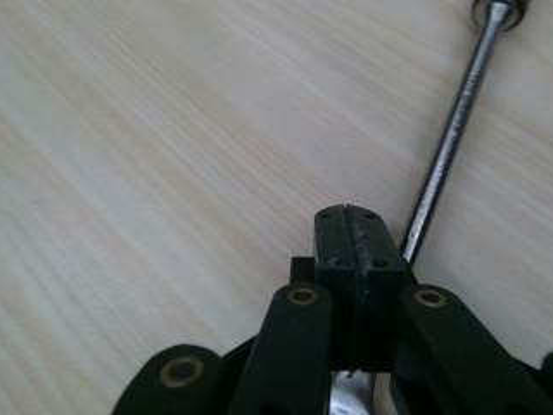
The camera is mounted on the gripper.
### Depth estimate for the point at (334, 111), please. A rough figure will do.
13 centimetres

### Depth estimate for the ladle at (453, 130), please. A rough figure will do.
12 centimetres

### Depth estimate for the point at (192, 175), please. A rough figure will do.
13 centimetres

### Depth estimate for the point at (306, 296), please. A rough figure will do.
7 centimetres

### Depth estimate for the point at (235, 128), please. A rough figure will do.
13 centimetres

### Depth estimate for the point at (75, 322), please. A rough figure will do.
12 centimetres

